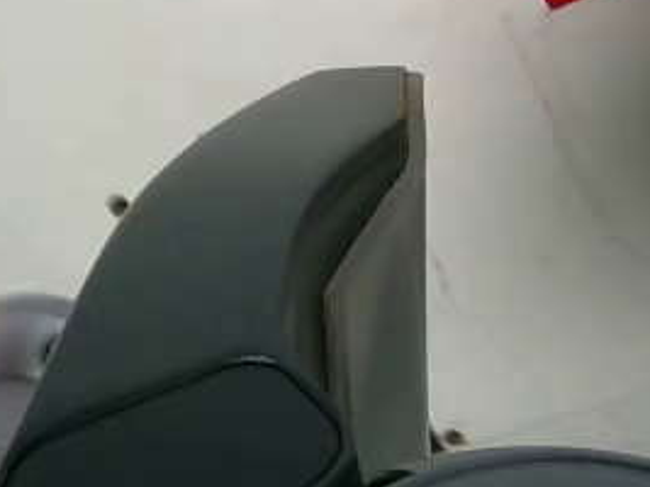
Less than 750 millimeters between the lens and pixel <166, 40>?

Yes.

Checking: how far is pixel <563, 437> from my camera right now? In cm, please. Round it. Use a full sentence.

The camera is separated from pixel <563, 437> by 35 centimeters.

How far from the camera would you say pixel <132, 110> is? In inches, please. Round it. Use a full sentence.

The estimated depth of pixel <132, 110> from the camera is 13 inches.

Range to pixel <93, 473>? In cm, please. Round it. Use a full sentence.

The depth of pixel <93, 473> is 7 centimeters.

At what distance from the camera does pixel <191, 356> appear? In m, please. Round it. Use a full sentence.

From where the picture was taken, pixel <191, 356> is about 0.08 meters away.

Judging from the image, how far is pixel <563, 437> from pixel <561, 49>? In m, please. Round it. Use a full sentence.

The distance of pixel <563, 437> from pixel <561, 49> is about 0.15 meters.

